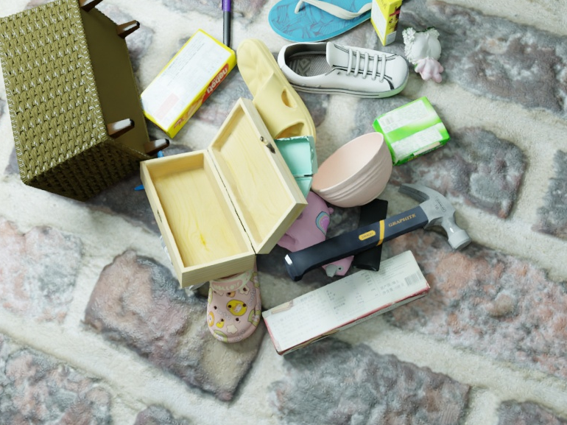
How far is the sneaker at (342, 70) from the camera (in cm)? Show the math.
Edges: (277, 61), (408, 74)
Physical span across the line of sight ≈ 24.0 cm
Span in the image = √((408 - 277)² + (74 - 61)²) = 132 px
Focal length ≈ 680 px
Distance = focal length × physical span / span in the image = 680 × 24.0 / 132 = 123.6 cm
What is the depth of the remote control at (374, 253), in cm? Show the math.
Edges: (375, 198), (365, 269)
Physical span across the line of sight ≈ 12.2 cm
Span in the image = √((375 - 365)² + (269 - 198)²) = 72 px
Distance = focal length × physical span / span in the image = 680 × 12.2 / 72 = 115.2 cm
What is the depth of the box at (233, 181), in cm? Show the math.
Edges: (177, 154), (242, 273)
Physical span across the line of sight ≈ 22.5 cm
Span in the image = √((242 - 177)² + (273 - 154)²) = 136 px
Distance = focal length × physical span / span in the image = 680 × 22.5 / 136 = 112.5 cm
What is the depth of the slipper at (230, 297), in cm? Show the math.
Edges: (254, 261), (221, 341)
Physical span across the line of sight ≈ 14.5 cm
Span in the image = √((254 - 221)² + (341 - 261)²) = 87 px
Distance = focal length × physical span / span in the image = 680 × 14.5 / 87 = 113.3 cm
